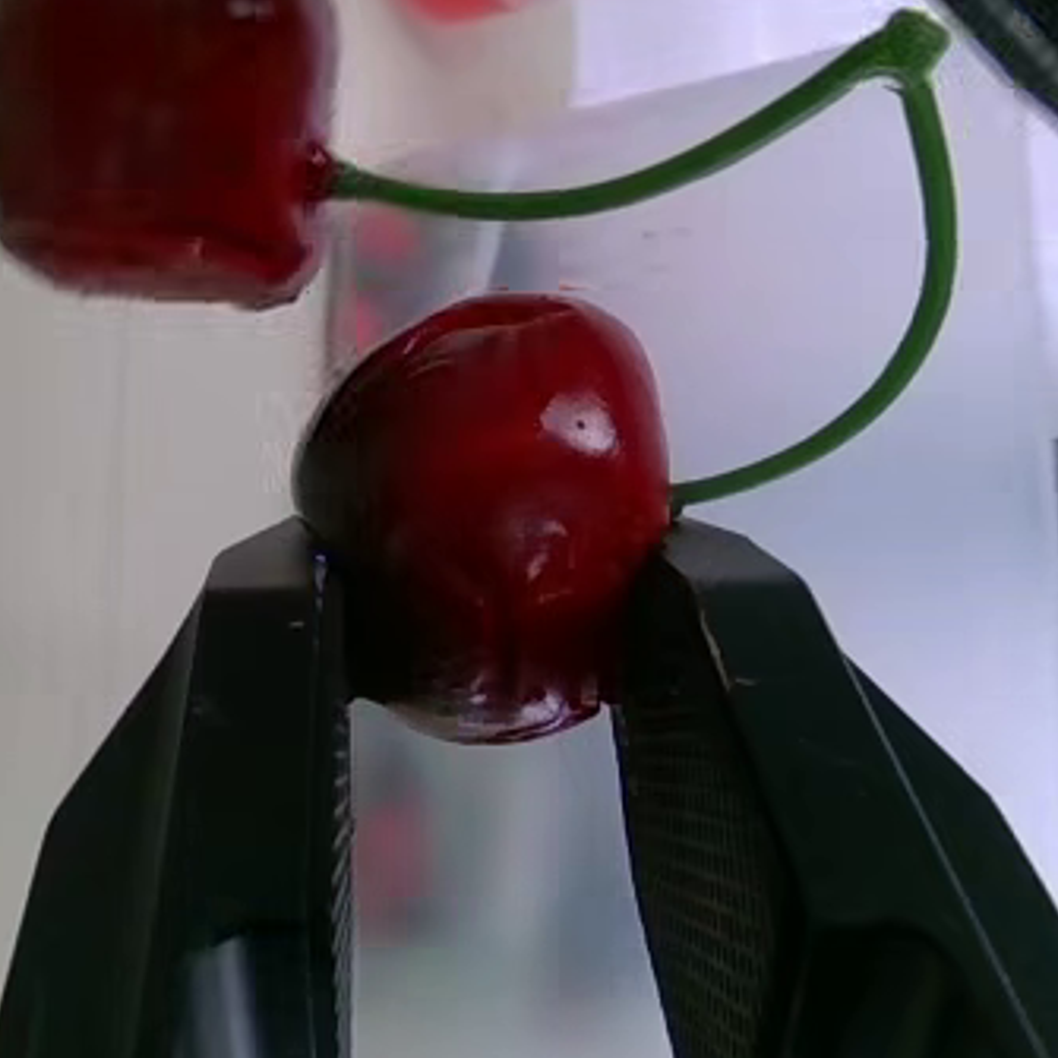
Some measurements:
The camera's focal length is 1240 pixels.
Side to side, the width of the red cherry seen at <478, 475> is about 2.4 centimeters.
